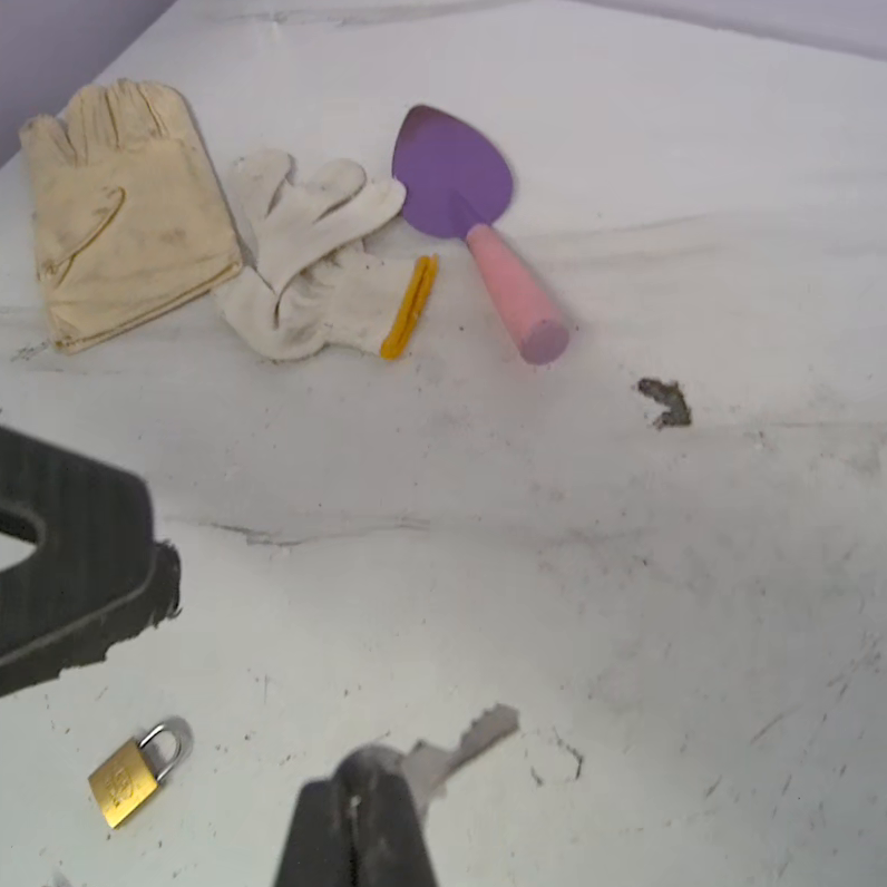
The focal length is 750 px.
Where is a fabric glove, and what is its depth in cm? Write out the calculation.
Location: (132, 225)
Endpoints: (35, 233), (215, 176)
Apparent size = sqrt((215 - 35)**2 + (233 - 176)**2) = 189 px
Physical size ~ 13.3 cm
Distance = focal length * physical size / apparent size = 750 * 13.3 / 189 = 52.8 cm
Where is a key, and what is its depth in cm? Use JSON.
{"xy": [429, 763], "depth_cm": 30.0}
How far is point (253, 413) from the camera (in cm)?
42.5
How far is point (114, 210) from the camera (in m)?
0.54
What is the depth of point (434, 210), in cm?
46.7
